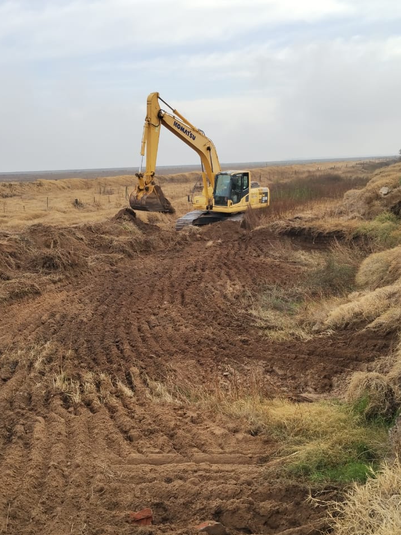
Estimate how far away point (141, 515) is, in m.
3.94
